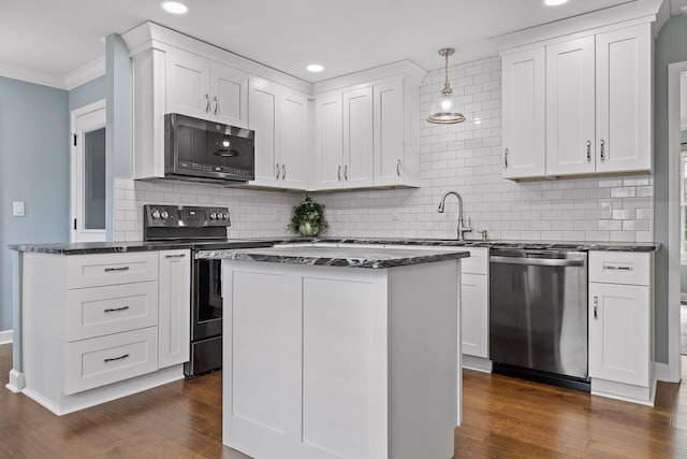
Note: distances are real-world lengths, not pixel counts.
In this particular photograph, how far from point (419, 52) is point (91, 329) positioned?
3274 mm

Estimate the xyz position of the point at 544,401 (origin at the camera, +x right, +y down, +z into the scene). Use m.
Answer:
(1.25, 1.06, 2.86)

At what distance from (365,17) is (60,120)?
3.31m

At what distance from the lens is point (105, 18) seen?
3.31 m

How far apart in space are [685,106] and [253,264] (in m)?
6.24

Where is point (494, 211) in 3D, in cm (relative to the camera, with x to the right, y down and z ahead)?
(132, -16, 404)

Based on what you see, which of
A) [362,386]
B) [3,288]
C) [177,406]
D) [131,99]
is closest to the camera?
[362,386]

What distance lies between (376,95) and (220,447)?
132 inches

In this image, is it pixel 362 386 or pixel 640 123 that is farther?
pixel 640 123

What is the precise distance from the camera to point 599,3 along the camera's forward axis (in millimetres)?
3092

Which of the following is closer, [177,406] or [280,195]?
[177,406]

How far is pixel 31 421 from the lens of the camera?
2551mm

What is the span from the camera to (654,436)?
2377mm

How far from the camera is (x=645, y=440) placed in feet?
7.68

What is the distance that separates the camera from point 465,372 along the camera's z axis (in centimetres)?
346

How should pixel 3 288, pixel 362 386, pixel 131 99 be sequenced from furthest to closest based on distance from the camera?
pixel 3 288 → pixel 131 99 → pixel 362 386

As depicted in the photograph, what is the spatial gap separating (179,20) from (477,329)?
315 cm

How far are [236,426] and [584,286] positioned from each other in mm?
2270

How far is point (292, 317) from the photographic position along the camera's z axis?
2.01m

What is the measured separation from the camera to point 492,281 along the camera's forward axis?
3350 mm

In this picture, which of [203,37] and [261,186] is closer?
[203,37]

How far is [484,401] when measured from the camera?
9.37ft

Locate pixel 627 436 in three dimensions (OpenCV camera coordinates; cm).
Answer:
(146, 106, 238)
